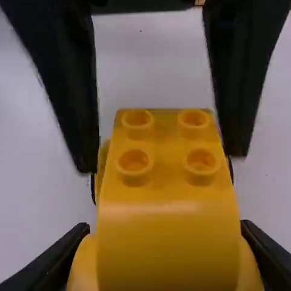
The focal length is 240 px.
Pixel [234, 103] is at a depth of 7.8cm.
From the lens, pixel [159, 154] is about 7.0cm away.
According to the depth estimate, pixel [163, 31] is 29.2cm from the camera.
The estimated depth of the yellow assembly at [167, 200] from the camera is 6.0cm.
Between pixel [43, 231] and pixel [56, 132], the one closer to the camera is pixel [43, 231].
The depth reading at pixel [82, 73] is 8.4cm.
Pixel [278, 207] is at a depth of 11.5cm.
